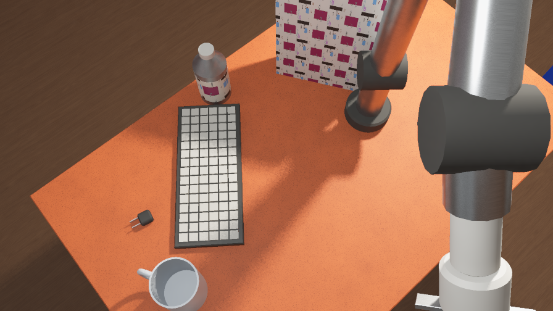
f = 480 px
Out of the point at (x=38, y=110) and the keyboard seen at (x=208, y=177), closest to the camera is the keyboard seen at (x=208, y=177).
The photo places the charger seen at (x=143, y=218) at a depth of 913 millimetres.
With the point at (x=482, y=216) set to zero depth, the bottle seen at (x=212, y=74) sits at 539 millimetres.
The mug seen at (x=176, y=285) appears at a camera distance of 877 millimetres.
